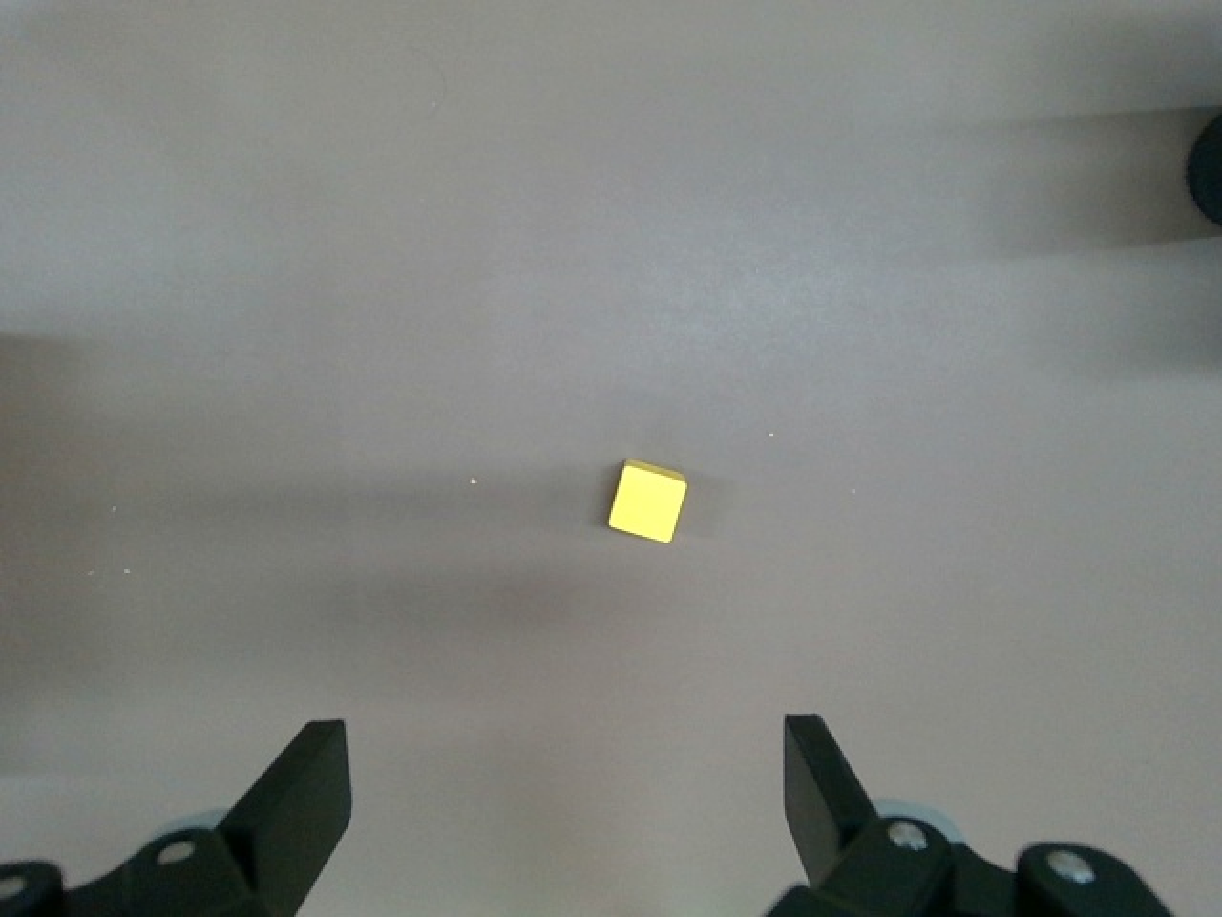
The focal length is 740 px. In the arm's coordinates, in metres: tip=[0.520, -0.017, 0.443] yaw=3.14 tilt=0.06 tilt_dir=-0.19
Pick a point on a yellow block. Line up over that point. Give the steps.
Yellow block: at (652, 491)
Spot straight below the gripper: (628, 485)
Gap right in the image ≈ 0.018 m
Gap up in the image ≈ -0.004 m
Image right, in the arm's axes = (cos(yaw), sin(yaw)) = (cos(3.14), sin(3.14)) = (-1.000, 0.002)
Image up, in the arm's axes = (-sin(yaw), cos(yaw)) = (-0.002, -1.000)
Move = gap right × image right + gap up × image up = 0.018 × (-1.000, 0.002) + (-0.004) × (-0.002, -1.000) = (-0.018, 0.004) m
Target = tip + move = (0.520, -0.017) + (-0.018, 0.004) = (0.502, -0.013) m
Distance to move = √((-0.018)² + 0.004²) = 0.018 m
Lined up already (within 0.02 m)? 0.018 < 0.02, so yes
